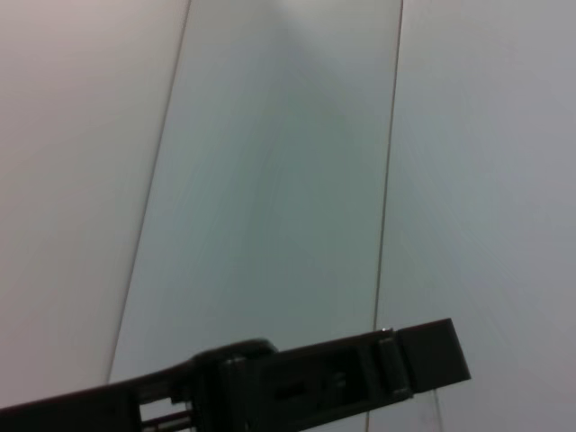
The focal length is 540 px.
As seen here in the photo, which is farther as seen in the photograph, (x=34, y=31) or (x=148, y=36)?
(x=148, y=36)

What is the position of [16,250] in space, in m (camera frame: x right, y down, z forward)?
(-0.352, 0.042, 0.699)

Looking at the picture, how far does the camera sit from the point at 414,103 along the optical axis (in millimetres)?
594

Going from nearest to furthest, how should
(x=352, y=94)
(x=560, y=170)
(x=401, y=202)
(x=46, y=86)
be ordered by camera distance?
(x=560, y=170) < (x=401, y=202) < (x=352, y=94) < (x=46, y=86)

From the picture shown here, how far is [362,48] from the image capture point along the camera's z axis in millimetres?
666

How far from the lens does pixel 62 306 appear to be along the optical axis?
72.5cm

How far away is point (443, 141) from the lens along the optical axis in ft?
1.818

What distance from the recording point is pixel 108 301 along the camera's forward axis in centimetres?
77.4

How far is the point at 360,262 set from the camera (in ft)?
1.829

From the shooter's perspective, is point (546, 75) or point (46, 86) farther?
point (46, 86)

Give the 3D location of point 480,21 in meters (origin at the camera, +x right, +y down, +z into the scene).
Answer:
(0.196, -0.207, 0.579)

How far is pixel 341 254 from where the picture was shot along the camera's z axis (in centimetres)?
57.5

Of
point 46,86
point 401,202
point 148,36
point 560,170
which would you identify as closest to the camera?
point 560,170

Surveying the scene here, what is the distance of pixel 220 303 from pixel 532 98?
0.405m

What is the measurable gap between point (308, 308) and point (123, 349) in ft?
1.051

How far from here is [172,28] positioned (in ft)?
3.059

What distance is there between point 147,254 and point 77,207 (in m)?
0.116

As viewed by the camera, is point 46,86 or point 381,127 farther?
point 46,86

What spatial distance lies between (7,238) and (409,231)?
0.499 meters

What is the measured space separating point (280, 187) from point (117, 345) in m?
0.331

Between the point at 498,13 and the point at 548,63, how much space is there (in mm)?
88

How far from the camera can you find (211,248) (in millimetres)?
708

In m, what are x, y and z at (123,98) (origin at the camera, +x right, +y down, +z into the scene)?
(-0.262, -0.183, 0.845)
